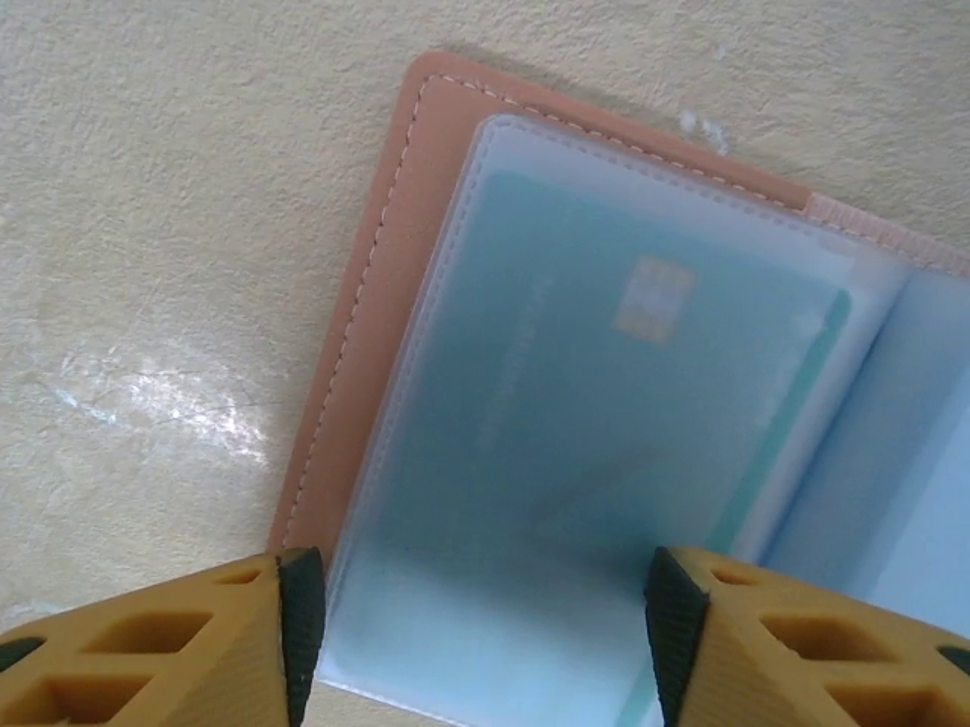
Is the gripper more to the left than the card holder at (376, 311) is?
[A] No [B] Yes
A

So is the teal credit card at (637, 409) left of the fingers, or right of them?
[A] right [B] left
A

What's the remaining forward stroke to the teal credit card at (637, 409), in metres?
0.006 m

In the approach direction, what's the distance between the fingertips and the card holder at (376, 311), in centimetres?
1.8 cm

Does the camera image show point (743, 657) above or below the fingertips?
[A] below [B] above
A

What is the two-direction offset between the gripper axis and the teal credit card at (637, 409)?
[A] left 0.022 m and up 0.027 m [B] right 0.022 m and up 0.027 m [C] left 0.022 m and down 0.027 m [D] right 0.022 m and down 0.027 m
B

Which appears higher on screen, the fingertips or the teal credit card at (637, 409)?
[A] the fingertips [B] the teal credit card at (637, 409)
B

